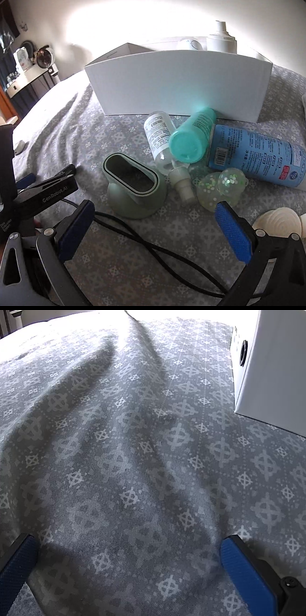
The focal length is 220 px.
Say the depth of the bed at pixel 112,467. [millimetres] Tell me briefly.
Estimated at 128mm.
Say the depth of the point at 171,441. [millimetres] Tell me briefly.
Estimated at 147mm.
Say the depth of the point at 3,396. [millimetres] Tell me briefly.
Estimated at 178mm.
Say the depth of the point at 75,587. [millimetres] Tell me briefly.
Estimated at 84mm.
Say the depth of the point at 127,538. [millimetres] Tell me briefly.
Estimated at 101mm.
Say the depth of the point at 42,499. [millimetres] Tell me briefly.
Estimated at 112mm.
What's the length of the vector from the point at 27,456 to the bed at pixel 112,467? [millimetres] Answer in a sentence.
It comes to 57mm.
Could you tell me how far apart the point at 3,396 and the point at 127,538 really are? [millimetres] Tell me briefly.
187mm or so.
